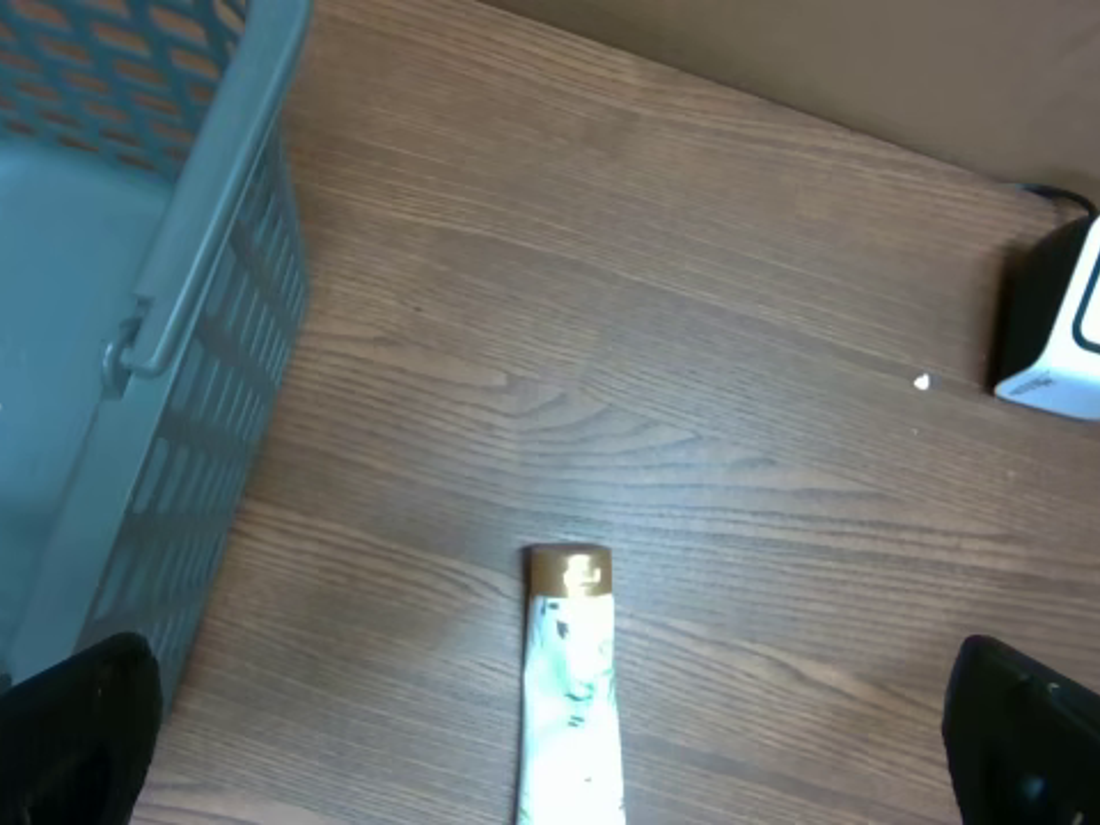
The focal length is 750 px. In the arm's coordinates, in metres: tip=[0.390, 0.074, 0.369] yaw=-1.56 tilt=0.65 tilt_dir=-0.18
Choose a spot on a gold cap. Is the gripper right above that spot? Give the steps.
Gold cap: at (567, 569)
Going straight down, the gripper lands at: (456, 576)
Gap right in the image ≈ 0.063 m
Gap up in the image ≈ 0.005 m
Image right, in the arm's axes = (cos(yaw), sin(yaw)) = (cos(-1.56), sin(-1.56)) = (0.011, -1.000)
Image up, in the arm's axes = (-sin(yaw), cos(yaw)) = (1.000, 0.011)
Move = gap right × image right + gap up × image up = 0.063 × (0.011, -1.000) + 0.005 × (1.000, 0.011) = (0.006, -0.063) m
Target = tip + move = (0.390, 0.074) + (0.006, -0.063) = (0.396, 0.011) m
Length of the move = √(0.006² + (-0.063)²) = 0.063 m
Lined up (within 0.02 m)? 0.063 ≥ 0.02, so no
